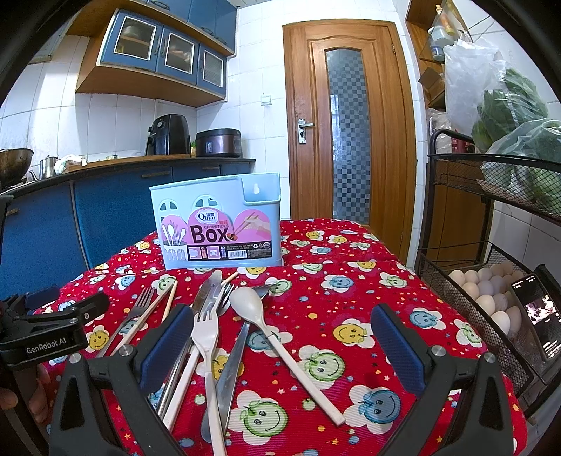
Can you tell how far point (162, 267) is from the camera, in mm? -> 336 mm
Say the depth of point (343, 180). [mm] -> 1342 mm
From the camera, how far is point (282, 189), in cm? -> 150 cm
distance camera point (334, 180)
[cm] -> 136 cm
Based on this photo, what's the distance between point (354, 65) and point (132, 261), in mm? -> 1627 mm
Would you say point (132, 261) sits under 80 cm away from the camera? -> Yep
